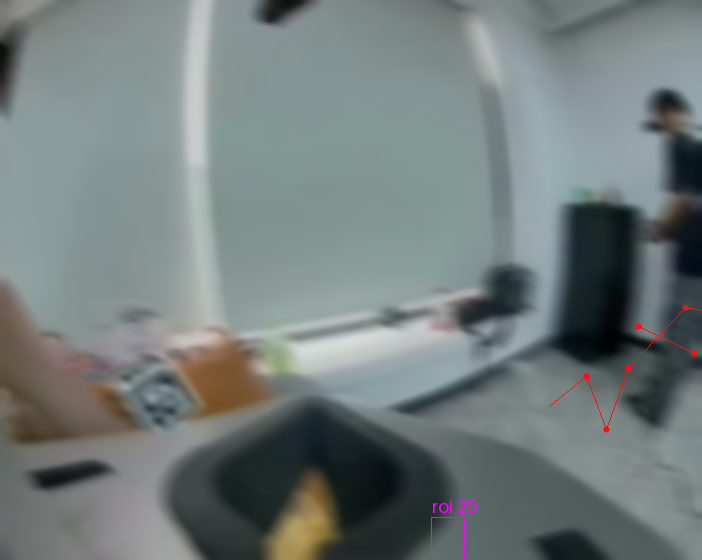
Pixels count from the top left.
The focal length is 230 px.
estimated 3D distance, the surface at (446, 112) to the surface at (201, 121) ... 118 centimeters
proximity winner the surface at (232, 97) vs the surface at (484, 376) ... the surface at (232, 97)
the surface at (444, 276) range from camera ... 127 centimeters
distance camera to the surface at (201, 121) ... 68 centimeters
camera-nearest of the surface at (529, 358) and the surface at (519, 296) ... the surface at (519, 296)
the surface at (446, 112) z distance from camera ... 108 centimeters
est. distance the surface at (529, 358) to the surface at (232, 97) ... 221 centimeters
